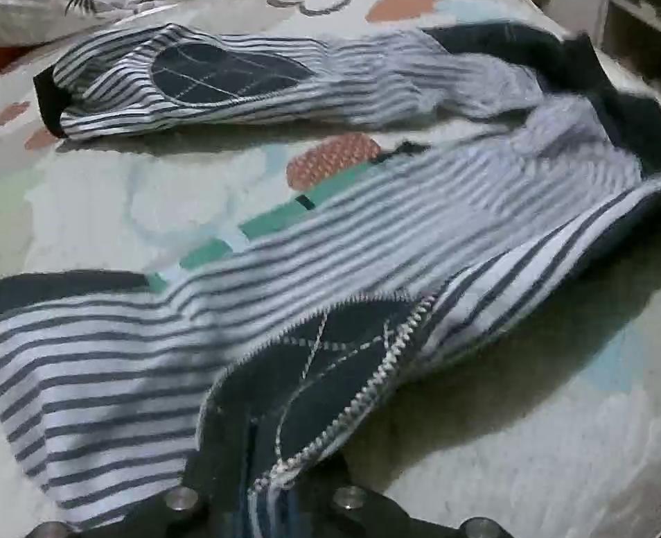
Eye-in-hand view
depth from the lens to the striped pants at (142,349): 4.7 inches
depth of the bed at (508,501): 4.6 inches
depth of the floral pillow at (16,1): 16.8 inches
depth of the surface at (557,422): 5.2 inches
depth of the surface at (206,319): 5.6 inches
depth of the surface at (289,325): 5.9 inches
